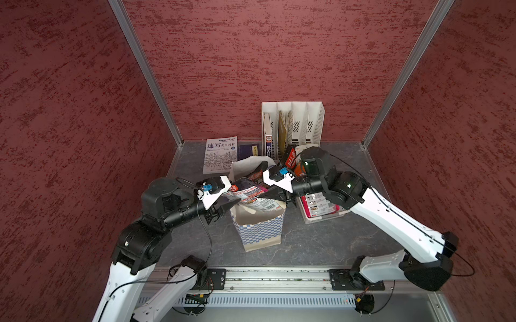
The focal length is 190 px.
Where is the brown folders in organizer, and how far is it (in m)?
(285, 125), 0.986 m
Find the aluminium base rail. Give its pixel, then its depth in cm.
(240, 281), 76.5 cm
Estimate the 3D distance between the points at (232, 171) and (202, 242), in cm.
33.8
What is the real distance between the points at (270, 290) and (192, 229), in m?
0.415
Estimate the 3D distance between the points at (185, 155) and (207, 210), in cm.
78.6
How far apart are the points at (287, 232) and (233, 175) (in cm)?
35.8
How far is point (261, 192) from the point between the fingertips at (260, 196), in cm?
2.3
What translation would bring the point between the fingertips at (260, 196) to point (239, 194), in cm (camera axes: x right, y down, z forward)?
-5.9, -0.9, -2.3
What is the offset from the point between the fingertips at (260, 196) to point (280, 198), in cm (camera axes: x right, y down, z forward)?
6.0, -0.1, -3.2
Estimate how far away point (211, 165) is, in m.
1.095
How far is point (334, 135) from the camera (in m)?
1.231
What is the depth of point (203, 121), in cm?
116.3
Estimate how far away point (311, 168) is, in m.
0.486
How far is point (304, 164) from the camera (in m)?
0.494
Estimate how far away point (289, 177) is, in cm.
50.5
